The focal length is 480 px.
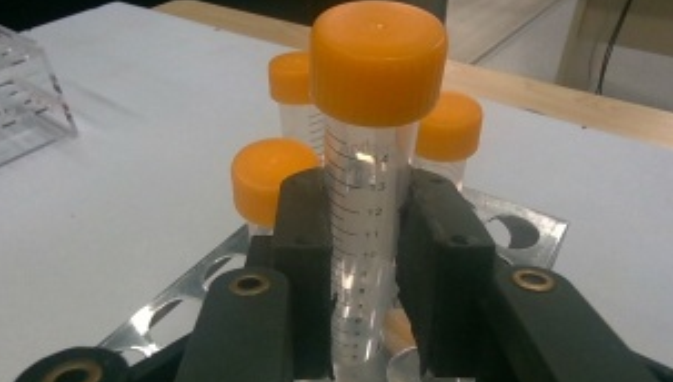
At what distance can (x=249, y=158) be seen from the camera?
4.47 inches

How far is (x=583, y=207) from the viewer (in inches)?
11.73

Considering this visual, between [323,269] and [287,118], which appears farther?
[287,118]

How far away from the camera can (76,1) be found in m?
0.97

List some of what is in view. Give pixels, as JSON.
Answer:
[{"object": "clear graduated tube", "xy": [363, 249]}]

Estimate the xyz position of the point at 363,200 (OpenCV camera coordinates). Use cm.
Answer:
(0.5, 0.2, 8.8)

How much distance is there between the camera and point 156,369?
0.07 metres

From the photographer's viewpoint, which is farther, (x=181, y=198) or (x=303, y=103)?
(x=181, y=198)

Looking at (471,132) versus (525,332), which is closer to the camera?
(525,332)

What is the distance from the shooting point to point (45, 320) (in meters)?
0.24

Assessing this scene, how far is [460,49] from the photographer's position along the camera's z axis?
7.532 ft

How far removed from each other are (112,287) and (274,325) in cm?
22.5

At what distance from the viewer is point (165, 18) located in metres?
0.60

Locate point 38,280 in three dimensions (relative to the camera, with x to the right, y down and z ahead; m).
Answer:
(-0.164, 0.050, 0.259)

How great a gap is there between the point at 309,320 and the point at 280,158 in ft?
0.14

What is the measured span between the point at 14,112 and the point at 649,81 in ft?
7.18

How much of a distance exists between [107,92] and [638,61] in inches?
88.76

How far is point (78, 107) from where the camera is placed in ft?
1.37
